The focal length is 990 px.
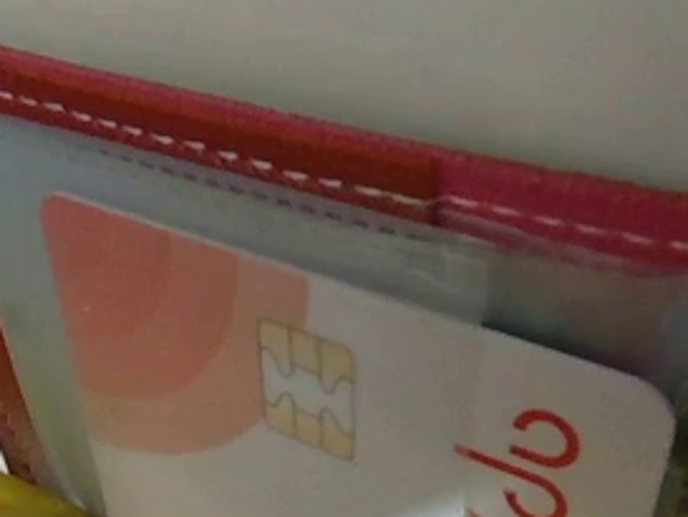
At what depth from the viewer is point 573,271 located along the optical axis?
63mm

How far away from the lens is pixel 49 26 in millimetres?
87

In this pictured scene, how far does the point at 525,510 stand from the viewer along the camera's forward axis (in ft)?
0.227

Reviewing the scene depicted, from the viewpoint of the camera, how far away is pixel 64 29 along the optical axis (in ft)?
0.283

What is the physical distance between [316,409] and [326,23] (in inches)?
1.11

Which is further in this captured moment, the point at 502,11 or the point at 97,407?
the point at 97,407

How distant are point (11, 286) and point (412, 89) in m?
0.045

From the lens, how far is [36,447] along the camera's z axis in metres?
0.108

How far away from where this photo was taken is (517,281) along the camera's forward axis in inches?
2.52

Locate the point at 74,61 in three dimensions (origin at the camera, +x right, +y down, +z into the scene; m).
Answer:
(-0.023, -0.017, 0.087)

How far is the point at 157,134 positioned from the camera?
78 millimetres

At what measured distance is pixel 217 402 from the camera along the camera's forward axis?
3.26 inches

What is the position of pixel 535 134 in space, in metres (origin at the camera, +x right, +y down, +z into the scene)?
(0.012, -0.008, 0.066)

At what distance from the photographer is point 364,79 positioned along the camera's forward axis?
72mm

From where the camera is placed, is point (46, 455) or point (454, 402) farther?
point (46, 455)

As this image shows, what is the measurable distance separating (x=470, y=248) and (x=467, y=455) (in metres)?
0.015

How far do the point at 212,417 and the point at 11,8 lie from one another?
0.040 m

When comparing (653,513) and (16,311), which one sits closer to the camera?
(653,513)

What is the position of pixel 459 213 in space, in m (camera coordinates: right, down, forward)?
(0.008, -0.003, 0.066)

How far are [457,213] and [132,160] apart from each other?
0.089 ft
